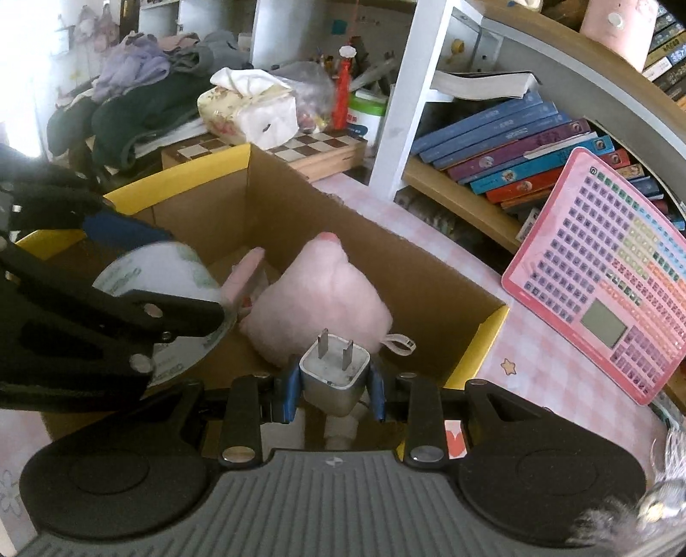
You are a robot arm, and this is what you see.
<question>What's the camera's distance to the spot at pixel (274, 25) in centimeters? Tell me briefly.</question>
<answer>Looks like 52.0 cm.</answer>
<question>How far back from the lens is the white plug charger at (337, 375) in centimeters? Tell me briefly.</question>
<answer>12.2 cm from the camera.</answer>
<question>What's the depth to the spot at pixel (67, 255) in centimeters? Answer in a sentence.</question>
<answer>Its depth is about 16.2 cm.</answer>
<question>In terms of distance to the camera, which is greater: the spot at pixel (154, 308) or the spot at pixel (358, 235)? Answer in a sentence.</question>
<answer>The spot at pixel (358, 235) is the more distant one.</answer>
